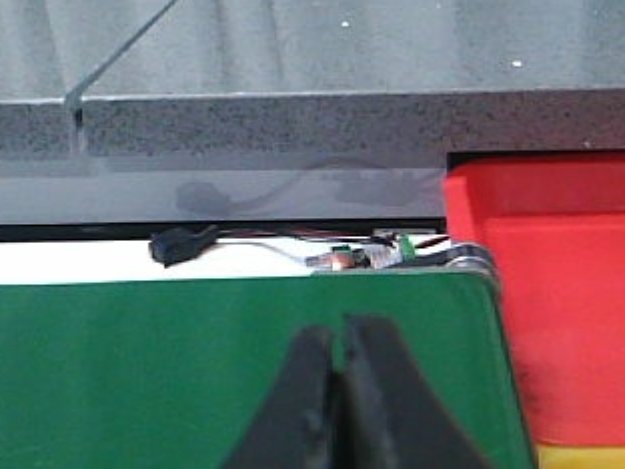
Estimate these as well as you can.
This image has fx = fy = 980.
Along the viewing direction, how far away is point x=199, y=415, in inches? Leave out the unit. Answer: 13.6
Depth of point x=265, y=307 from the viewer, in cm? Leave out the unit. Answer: 40.3
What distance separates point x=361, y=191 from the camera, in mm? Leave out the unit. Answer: 613
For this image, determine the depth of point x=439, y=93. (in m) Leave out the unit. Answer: 0.560
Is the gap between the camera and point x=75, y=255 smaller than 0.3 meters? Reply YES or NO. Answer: NO
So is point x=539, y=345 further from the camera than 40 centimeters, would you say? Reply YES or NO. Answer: YES
